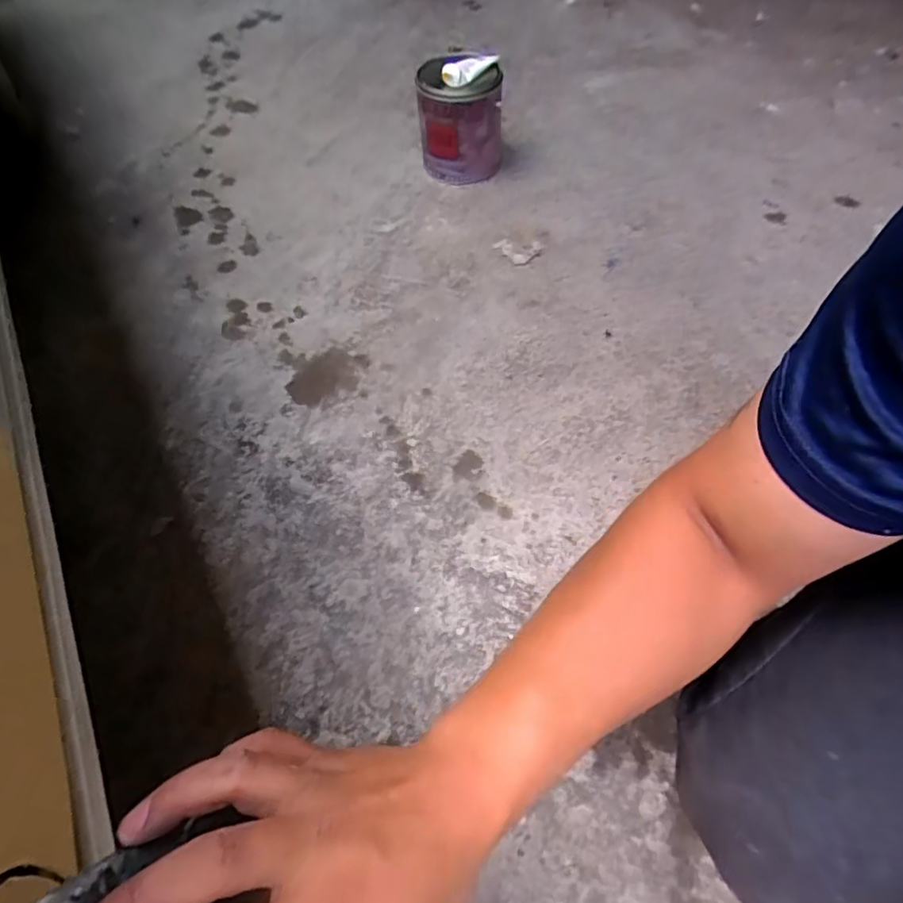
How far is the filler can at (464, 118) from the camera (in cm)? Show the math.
Edges: (459, 51), (458, 185)
Physical size ~ 24.4 cm
Size in the image = sqrt((459 - 458)**2 + (185 - 51)**2) = 134 px
Focal length ~ 540 px
Distance from the camera = focal length * physical size / size in the image = 540 * 24.4 / 134 = 98.3 cm
